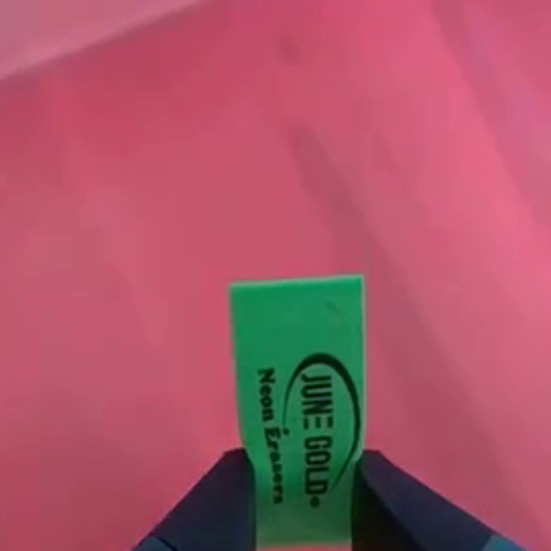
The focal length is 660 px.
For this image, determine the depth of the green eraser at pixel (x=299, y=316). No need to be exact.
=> Around 4 inches
